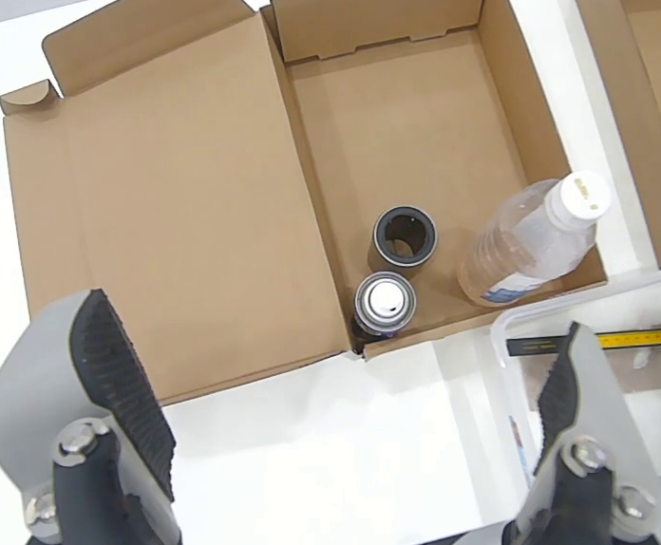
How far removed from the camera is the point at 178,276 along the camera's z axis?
387 millimetres

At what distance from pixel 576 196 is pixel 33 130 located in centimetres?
47.7

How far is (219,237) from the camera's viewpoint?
1.264 ft

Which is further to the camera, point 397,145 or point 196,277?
point 397,145

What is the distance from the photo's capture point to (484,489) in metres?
0.383

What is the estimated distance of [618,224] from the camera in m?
0.432

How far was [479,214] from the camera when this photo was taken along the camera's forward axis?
1.429 ft

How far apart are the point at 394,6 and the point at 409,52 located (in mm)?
48

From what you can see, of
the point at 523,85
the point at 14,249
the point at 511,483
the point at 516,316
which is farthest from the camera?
the point at 14,249

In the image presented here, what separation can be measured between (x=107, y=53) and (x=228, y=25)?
110 mm

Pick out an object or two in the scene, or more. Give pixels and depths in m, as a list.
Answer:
- can [383, 301]: 0.317 m
- black sleeve [405, 236]: 0.387 m
- bottle [533, 245]: 0.283 m

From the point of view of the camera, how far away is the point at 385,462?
390mm

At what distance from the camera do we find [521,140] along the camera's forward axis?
17.18 inches

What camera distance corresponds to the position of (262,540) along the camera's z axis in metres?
0.379

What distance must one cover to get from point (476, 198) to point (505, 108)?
0.323 ft

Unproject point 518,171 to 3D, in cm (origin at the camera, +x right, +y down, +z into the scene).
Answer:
(18.4, -10.0, 44.4)

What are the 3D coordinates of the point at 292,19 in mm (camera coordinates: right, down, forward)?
(-35, -230, 430)

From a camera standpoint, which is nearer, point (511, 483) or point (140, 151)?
point (511, 483)
